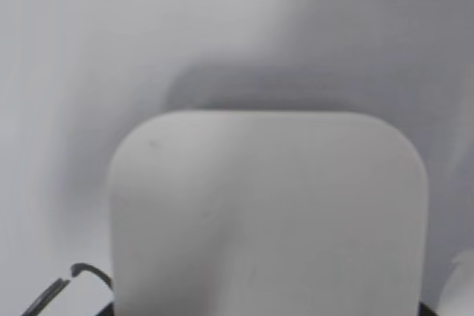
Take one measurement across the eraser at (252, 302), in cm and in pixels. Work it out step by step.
Physical size ~ 5.9 cm
Opposite edges: (115, 302), (417, 302)
Apparent size = 417 - 115 = 302 px
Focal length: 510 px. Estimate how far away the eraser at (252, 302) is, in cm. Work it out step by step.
Distance = focal length * physical size / apparent size = 510 * 5.9 / 302 = 10.0 cm
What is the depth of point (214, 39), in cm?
12.5
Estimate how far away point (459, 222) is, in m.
0.13
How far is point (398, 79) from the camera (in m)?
0.12
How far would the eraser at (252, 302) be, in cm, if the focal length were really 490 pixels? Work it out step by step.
Distance = focal length * physical size / apparent size = 490 * 5.9 / 302 = 9.6 cm
